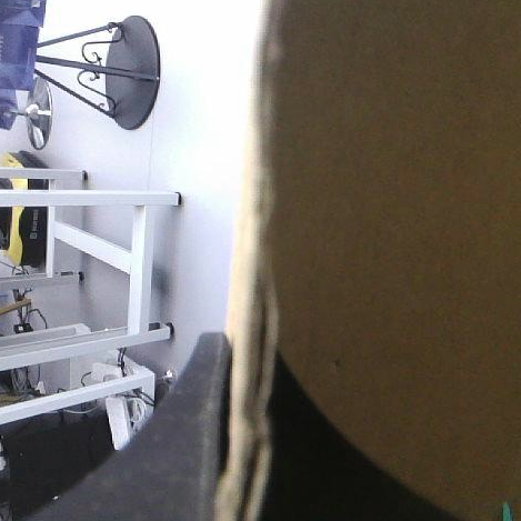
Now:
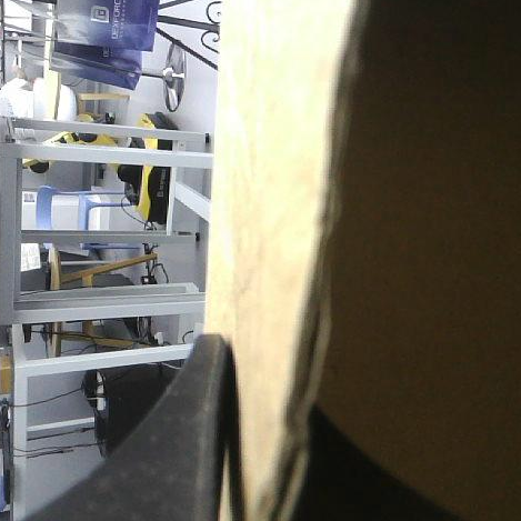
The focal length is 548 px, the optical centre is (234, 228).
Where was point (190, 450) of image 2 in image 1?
on the gripper
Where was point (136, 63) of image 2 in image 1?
[10, 103]
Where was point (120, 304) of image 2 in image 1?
[18, 354]
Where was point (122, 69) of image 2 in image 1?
out of view
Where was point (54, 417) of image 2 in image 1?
out of view
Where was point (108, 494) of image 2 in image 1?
on the gripper
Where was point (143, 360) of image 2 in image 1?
[46, 409]
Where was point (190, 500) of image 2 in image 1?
on the gripper
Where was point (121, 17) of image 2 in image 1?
out of view
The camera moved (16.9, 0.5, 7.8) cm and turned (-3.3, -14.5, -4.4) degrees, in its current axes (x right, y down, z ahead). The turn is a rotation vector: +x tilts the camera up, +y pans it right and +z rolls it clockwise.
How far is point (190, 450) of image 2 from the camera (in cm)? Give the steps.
In image 1: it moves with the camera, so can't triangulate
Depth by eye ≈ 7.3 cm
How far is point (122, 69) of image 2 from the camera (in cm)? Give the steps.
In image 1: out of view, so can't triangulate
Depth by eye ≈ 279.9 cm
